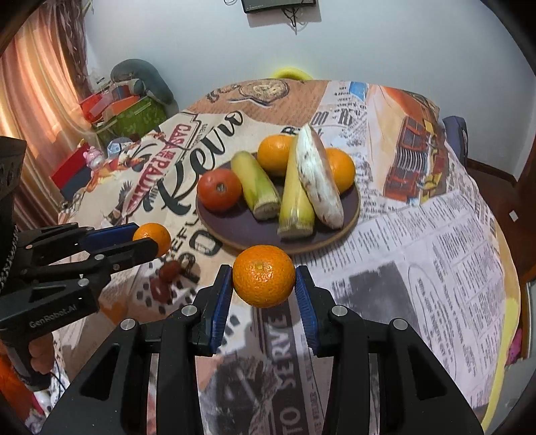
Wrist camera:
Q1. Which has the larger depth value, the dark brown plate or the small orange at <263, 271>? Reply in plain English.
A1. My answer is the dark brown plate.

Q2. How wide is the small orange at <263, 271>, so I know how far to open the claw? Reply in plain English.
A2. Probably around 1.3 inches.

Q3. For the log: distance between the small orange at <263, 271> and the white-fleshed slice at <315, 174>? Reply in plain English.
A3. It's about 3.8 inches.

